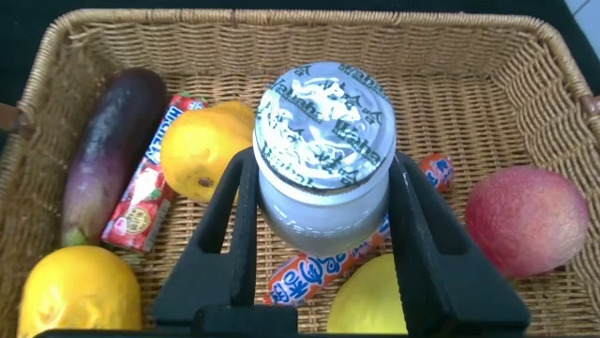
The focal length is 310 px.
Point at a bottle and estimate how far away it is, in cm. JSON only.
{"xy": [323, 140], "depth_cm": 8.3}
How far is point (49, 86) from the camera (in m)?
0.206
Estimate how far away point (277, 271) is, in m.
0.197
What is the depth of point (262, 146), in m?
0.087
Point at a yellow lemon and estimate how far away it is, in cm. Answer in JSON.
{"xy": [82, 286], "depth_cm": 16.6}
